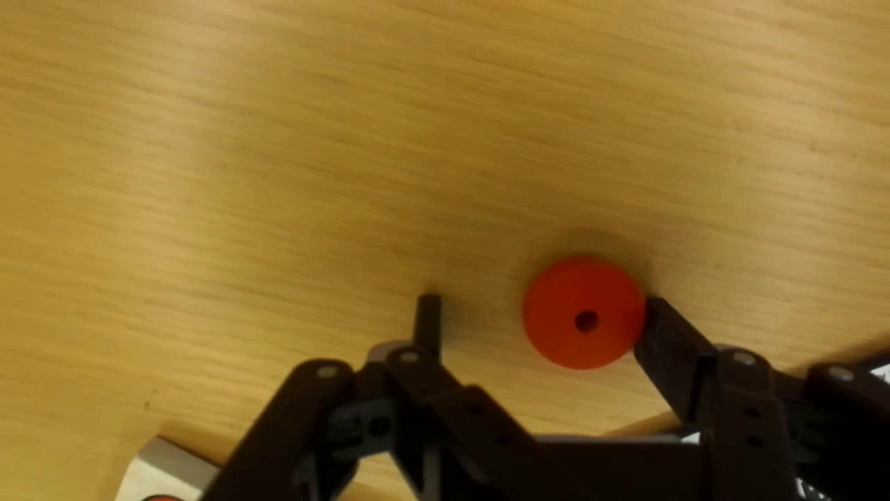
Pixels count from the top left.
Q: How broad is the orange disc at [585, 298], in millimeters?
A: About 37 millimeters
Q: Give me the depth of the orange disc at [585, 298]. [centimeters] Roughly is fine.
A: About 15 centimeters
